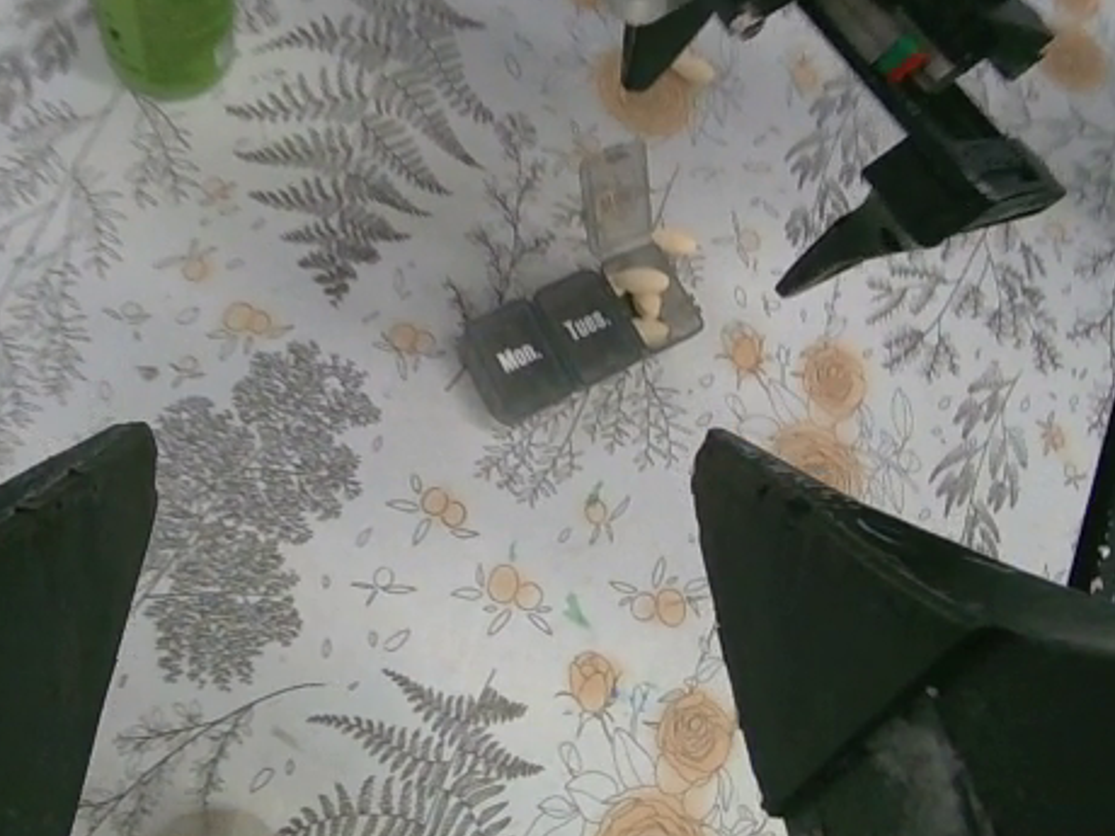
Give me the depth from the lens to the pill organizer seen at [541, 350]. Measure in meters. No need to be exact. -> 0.33 meters
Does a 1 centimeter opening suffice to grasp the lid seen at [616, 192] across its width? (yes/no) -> No
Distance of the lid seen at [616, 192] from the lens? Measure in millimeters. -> 338 millimeters
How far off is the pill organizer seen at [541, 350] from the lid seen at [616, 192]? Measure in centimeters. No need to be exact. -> 6 centimeters
